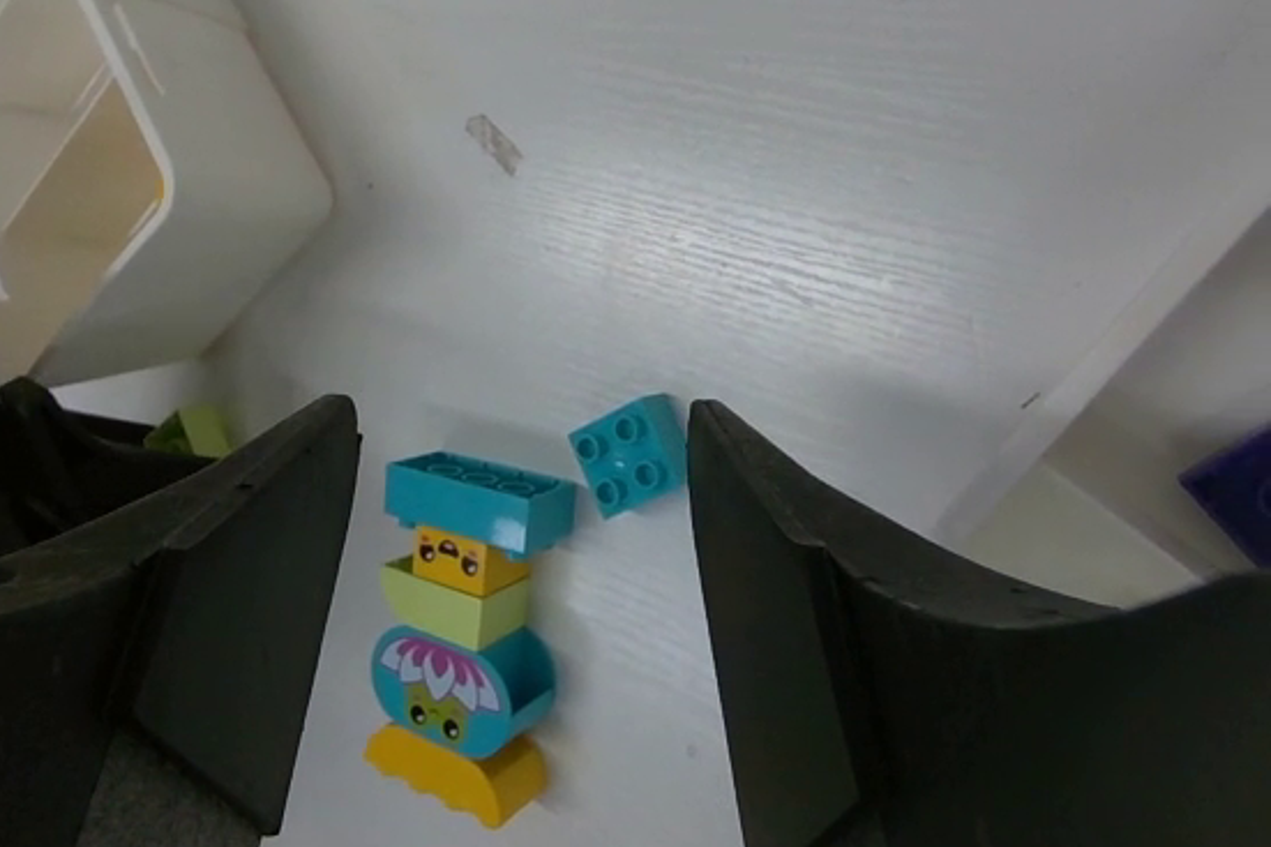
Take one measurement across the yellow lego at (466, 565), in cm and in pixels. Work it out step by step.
Actual span ≈ 3.7 cm
Edge pixels: (417, 549), (513, 581)
Span in the image = √((513 - 417)² + (581 - 549)²) = 101 px
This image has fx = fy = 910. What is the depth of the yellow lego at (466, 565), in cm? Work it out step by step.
Distance = focal length × actual span / span in the image = 910 × 3.7 / 101 = 33.3 cm
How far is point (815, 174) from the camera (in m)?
0.286
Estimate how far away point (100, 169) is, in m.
0.406
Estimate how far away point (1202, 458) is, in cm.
22.8
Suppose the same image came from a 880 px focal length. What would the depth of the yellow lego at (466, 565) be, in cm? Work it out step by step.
Distance = focal length × actual span / span in the image = 880 × 3.7 / 101 = 32.2 cm
